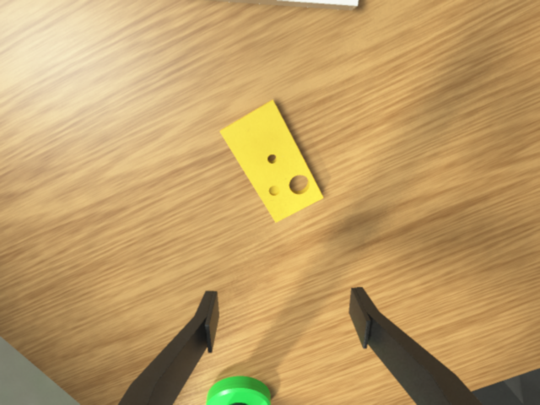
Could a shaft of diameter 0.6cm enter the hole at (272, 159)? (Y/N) Y
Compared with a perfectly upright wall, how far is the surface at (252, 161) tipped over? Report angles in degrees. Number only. 90
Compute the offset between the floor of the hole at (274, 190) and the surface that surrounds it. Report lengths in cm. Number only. 0.5
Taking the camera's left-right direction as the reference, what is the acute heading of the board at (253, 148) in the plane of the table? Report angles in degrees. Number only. 61
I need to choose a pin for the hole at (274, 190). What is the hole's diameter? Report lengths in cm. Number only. 1.1
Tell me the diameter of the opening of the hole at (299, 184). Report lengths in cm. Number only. 2.0
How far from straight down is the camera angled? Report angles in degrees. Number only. 23
